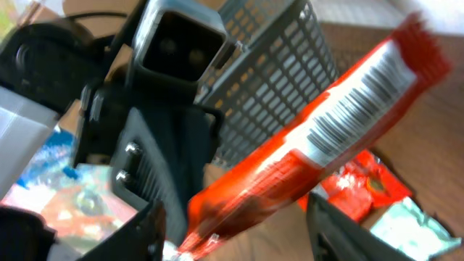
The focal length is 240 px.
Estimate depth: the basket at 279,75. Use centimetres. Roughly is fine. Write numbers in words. forty-four centimetres
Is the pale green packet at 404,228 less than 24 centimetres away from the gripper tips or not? no
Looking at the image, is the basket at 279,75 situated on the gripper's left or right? right
